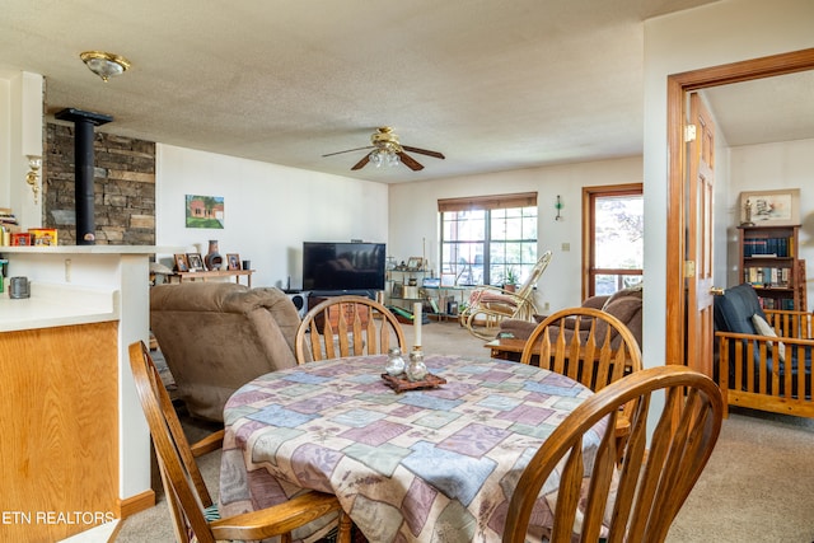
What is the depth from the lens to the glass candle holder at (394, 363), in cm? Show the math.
Opposite edges: (395, 347), (395, 376)
True span across the view ≈ 9.1 cm
Span in pixels = 376 − 347 = 29 px
Focal length ≈ 480 px
Depth = focal length × true span ÷ span in pixels = 480 × 9.1 ÷ 29 = 150.6 cm
